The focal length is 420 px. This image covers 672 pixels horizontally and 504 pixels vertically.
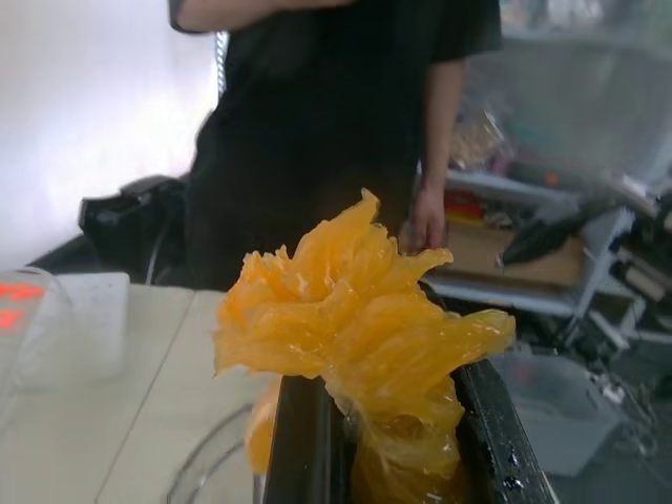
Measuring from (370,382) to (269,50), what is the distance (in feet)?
1.945

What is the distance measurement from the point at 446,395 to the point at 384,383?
0.011 m

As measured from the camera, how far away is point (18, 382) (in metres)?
0.356

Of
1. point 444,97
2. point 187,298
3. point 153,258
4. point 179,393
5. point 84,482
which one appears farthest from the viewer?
point 153,258

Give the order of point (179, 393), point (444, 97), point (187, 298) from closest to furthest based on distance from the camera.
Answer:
1. point (179, 393)
2. point (187, 298)
3. point (444, 97)

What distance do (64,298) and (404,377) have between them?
48.8 cm

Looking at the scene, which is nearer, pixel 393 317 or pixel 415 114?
pixel 393 317

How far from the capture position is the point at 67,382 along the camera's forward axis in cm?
36.4

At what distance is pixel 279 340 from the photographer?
68mm

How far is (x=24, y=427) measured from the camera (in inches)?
13.32

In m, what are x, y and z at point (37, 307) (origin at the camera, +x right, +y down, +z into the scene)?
(-0.325, 0.058, 0.451)

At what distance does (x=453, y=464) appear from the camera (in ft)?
0.206

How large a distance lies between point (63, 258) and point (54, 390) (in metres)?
0.686

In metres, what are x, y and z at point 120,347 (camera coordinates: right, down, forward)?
(-0.211, 0.092, 0.409)

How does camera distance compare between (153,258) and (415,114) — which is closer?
(415,114)

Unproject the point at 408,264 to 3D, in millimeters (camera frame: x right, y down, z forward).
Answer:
(13, 2, 73)

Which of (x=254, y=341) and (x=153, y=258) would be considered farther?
(x=153, y=258)

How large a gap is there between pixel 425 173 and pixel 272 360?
707 millimetres

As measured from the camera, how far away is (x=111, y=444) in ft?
1.103

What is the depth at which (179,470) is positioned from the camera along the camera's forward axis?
12.73 inches

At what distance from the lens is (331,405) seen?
0.062 metres

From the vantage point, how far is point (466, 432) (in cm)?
6.4

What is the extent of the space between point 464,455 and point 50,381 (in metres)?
0.408
